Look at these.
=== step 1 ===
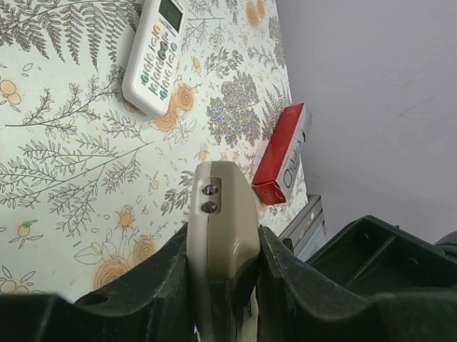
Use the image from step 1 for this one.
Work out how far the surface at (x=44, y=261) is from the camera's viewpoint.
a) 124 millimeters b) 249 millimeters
b)
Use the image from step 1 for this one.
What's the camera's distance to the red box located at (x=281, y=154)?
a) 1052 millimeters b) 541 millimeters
b)
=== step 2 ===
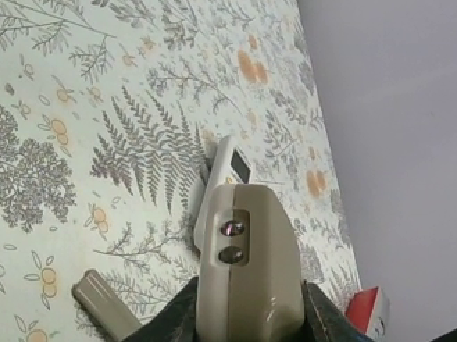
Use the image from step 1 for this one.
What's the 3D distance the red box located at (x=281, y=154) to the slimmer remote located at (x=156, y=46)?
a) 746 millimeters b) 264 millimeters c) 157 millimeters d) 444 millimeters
b)
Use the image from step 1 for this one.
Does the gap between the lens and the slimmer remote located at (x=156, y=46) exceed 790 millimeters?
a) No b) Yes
a)
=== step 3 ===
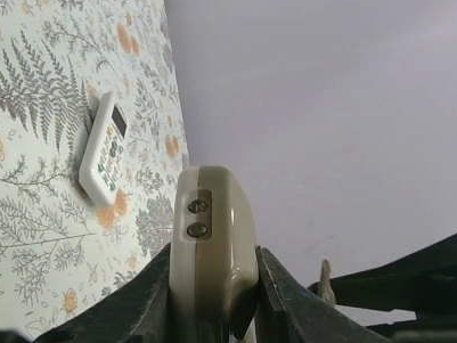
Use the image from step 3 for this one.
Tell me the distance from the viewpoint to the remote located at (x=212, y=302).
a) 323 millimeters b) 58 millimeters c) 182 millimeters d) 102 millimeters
d)
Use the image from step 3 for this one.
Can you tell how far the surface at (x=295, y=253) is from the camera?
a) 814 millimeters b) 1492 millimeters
a)
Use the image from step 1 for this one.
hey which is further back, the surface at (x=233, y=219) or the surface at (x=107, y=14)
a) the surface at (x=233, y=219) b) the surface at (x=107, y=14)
b)
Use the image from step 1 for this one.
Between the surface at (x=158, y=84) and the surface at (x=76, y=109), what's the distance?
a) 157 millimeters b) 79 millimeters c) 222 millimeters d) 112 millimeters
b)
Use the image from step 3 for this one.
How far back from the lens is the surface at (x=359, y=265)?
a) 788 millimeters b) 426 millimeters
a)
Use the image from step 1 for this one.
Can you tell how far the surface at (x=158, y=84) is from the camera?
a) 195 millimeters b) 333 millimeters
b)
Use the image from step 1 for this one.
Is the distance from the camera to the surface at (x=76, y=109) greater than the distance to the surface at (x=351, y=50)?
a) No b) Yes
a)
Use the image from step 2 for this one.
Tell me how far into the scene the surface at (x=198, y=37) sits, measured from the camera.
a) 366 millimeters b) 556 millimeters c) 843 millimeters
b)
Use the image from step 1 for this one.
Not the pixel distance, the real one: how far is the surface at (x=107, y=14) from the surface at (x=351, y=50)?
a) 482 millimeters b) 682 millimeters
a)
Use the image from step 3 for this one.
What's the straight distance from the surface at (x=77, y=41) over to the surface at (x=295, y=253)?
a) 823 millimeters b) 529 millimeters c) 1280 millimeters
b)
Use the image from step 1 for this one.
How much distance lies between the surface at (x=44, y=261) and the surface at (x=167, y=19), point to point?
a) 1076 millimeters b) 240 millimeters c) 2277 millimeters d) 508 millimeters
b)
